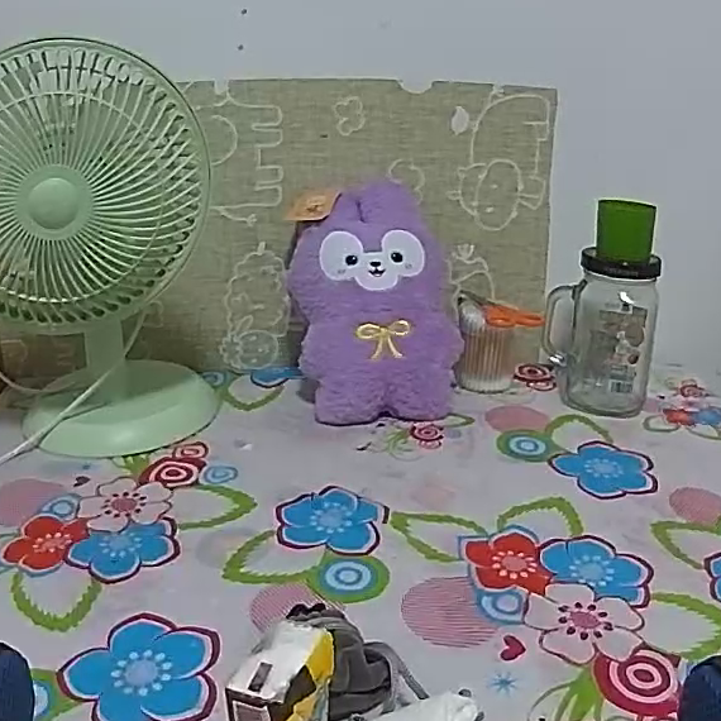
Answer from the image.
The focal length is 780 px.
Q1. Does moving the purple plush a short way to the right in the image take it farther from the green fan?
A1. yes

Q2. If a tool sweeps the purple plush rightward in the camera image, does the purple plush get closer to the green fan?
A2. no

